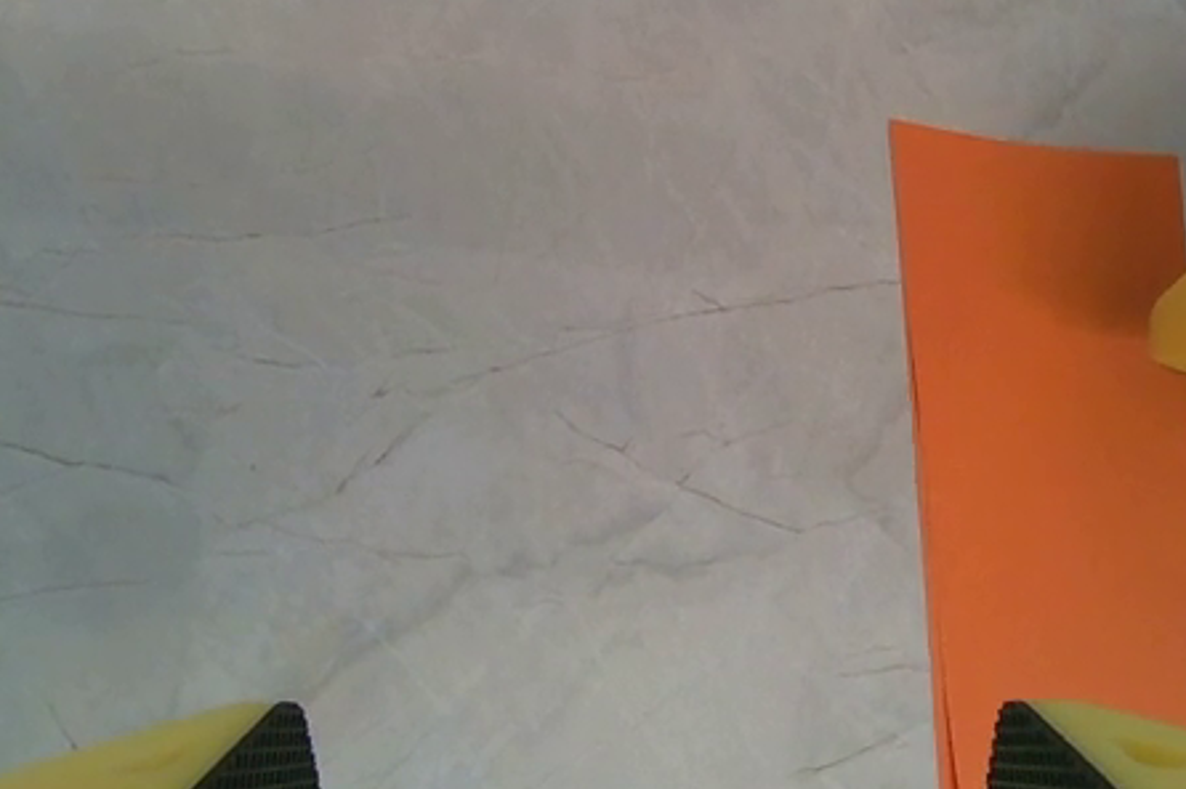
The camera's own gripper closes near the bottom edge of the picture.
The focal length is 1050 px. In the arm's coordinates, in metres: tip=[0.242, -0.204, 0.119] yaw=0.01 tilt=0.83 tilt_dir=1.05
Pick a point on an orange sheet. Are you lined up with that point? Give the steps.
Orange sheet: at (1062, 452)
Where the gripper would land if lowered straight down: (365, 689)
Gap right in the picture ≈ 0.173 m
Gap up in the picture ≈ 0.051 m
Picture right, in the arm's axes = (cos(yaw), sin(yaw)) = (cos(0.01), sin(0.01)) = (1.000, 0.010)
Picture up, in the arm's axes = (-sin(yaw), cos(yaw)) = (-0.010, 1.000)
Move = gap right × picture right + gap up × picture up = 0.173 × (1.000, 0.010) + 0.051 × (-0.010, 1.000) = (0.172, 0.053) m
Target = tip + move = (0.242, -0.204) + (0.172, 0.053) = (0.414, -0.151) m
Distance to move = √(0.172² + 0.053²) = 0.180 m
Lined up (within 0.02 m)? 0.180 ≥ 0.02, so no
